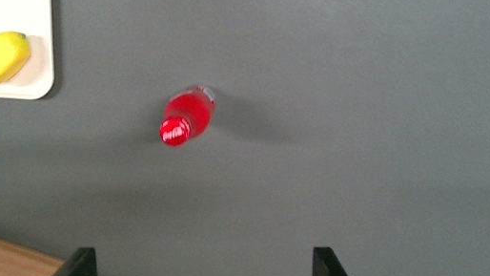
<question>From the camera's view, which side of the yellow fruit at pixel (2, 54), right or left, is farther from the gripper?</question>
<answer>left</answer>
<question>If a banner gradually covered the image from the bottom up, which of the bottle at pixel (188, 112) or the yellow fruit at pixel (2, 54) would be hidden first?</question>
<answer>the bottle</answer>
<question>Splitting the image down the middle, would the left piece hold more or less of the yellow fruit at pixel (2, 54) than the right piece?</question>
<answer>more</answer>
